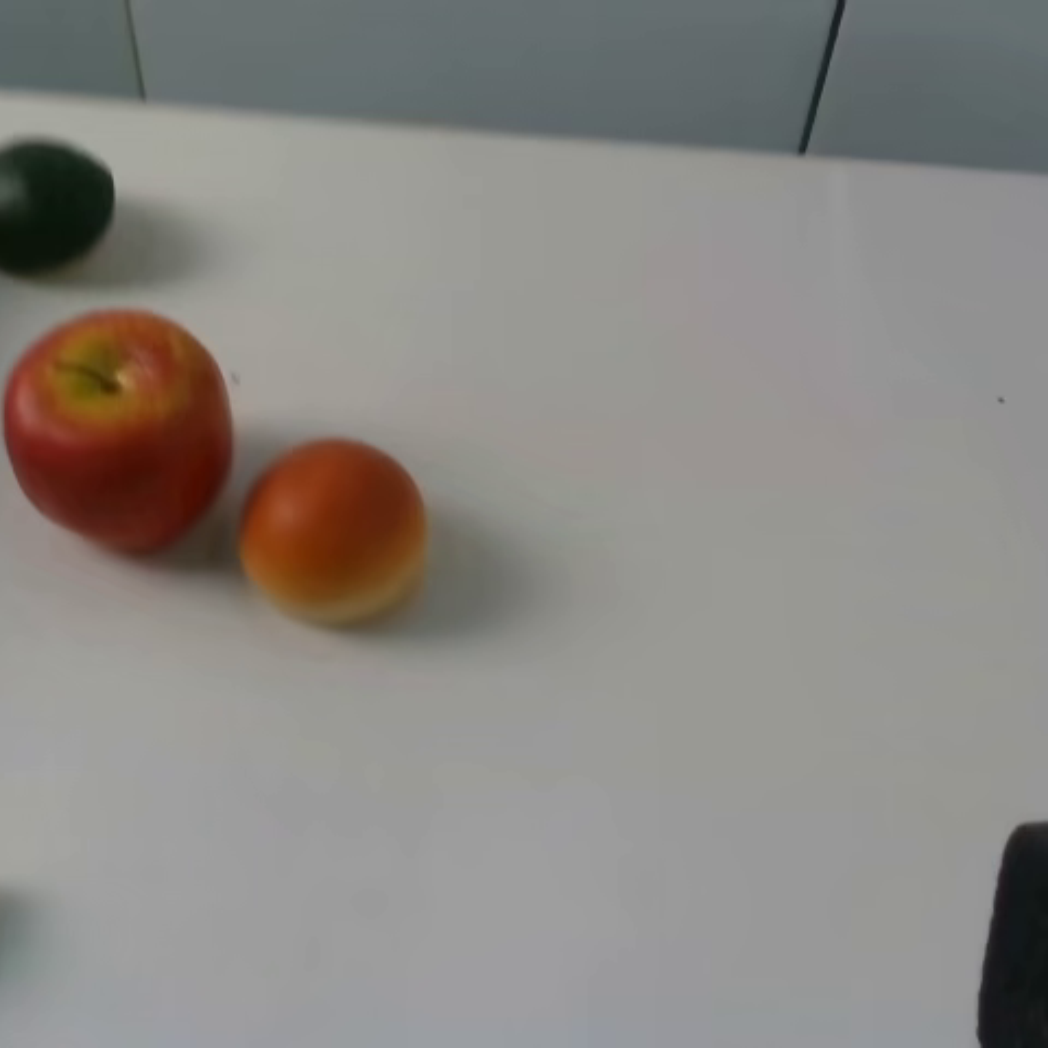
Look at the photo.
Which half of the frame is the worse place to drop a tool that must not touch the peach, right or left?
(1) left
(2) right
1
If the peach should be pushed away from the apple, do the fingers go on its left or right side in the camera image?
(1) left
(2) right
1
